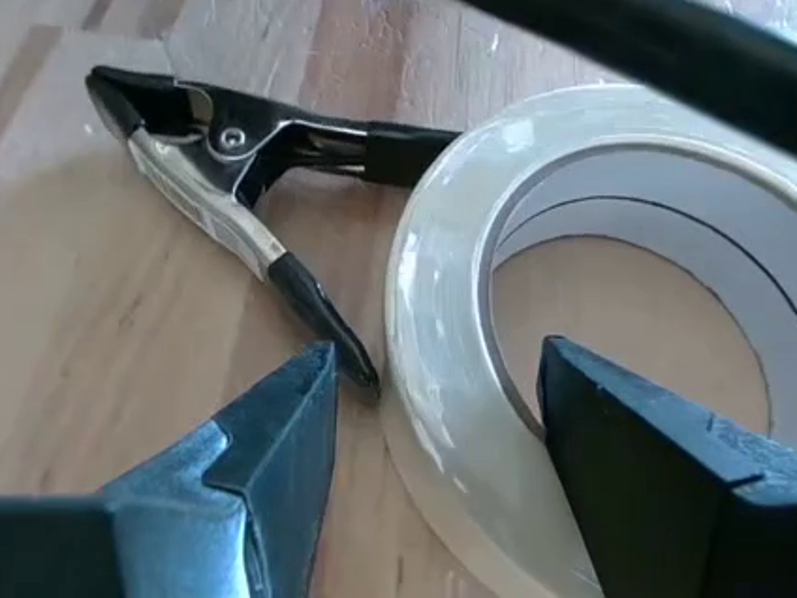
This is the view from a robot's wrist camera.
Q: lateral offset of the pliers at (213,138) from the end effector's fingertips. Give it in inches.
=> 1.9 inches left
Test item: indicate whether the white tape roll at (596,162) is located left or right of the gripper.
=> right
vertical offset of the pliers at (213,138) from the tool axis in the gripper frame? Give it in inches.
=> 1.4 inches up
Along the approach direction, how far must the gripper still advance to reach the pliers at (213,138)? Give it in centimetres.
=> approx. 3.5 centimetres
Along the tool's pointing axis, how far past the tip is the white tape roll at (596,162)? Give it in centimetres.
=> approx. 2.3 centimetres
